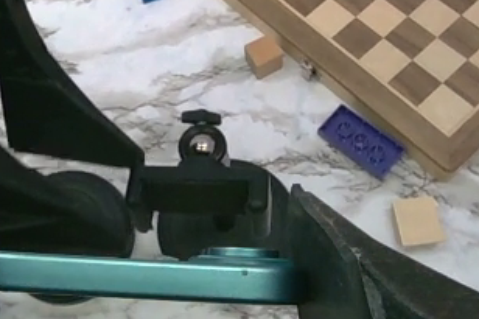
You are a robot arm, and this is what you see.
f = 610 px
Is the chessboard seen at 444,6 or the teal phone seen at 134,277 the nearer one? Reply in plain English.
The teal phone, I think.
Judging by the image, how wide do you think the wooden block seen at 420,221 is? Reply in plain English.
Looks like 3.3 cm.
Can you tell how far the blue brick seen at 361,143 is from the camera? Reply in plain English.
I'd say 49.6 cm.
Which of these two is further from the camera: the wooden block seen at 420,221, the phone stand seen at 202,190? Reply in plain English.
I'd go with the wooden block.
